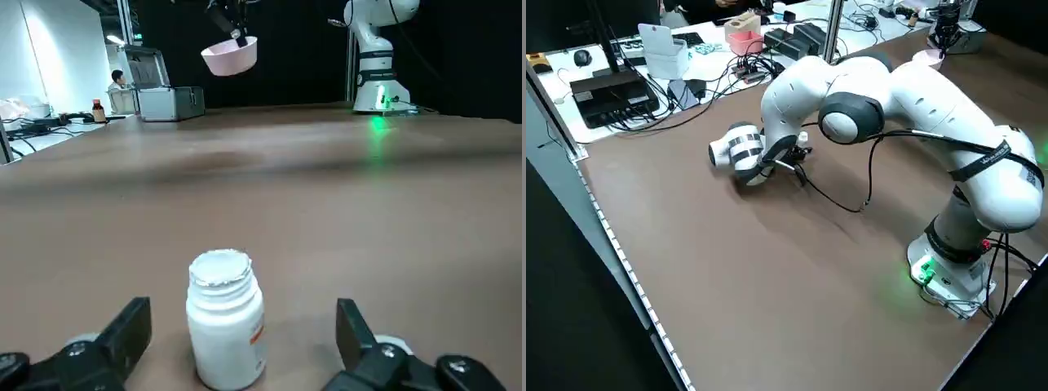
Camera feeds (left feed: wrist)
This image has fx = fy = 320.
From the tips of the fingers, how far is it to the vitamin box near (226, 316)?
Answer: 0.03m, roughly.
